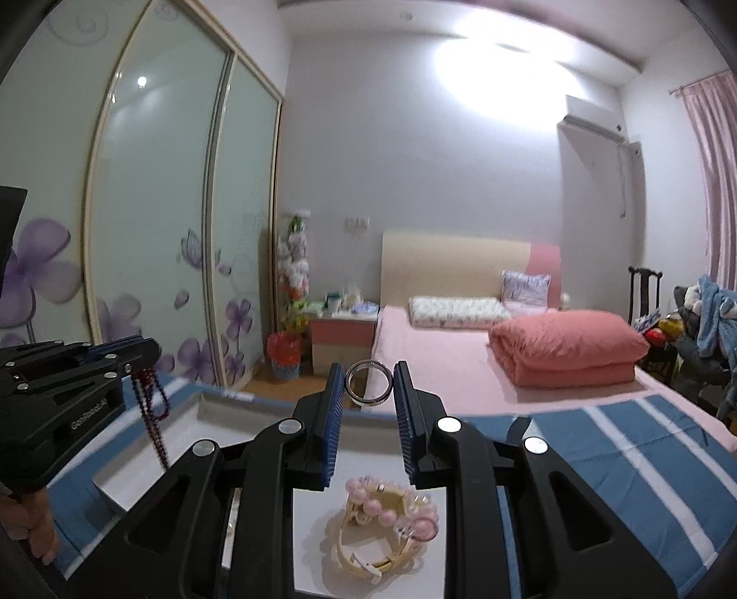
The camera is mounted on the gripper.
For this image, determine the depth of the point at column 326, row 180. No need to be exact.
212 centimeters.
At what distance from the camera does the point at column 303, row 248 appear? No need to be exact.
205 centimeters.
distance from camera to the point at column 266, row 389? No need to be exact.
178 centimeters.
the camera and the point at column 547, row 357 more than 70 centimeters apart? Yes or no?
Yes.
